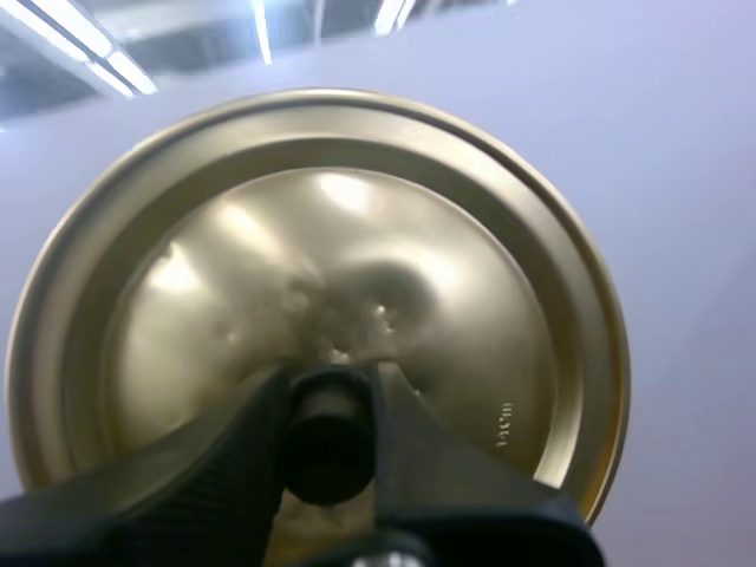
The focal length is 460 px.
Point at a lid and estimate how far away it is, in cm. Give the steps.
Pixel: (311, 227)
Edges: (30, 279), (620, 314)
Size in pixels = √((620 - 30)² + (314 - 279)²) = 591 px
True size ≈ 17.3 cm
Distance from the camera = focal length × true size / size in pixels = 460 × 17.3 / 591 = 13.5 cm
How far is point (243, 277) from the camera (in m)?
0.140
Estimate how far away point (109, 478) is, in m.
0.068
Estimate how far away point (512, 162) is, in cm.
13.7
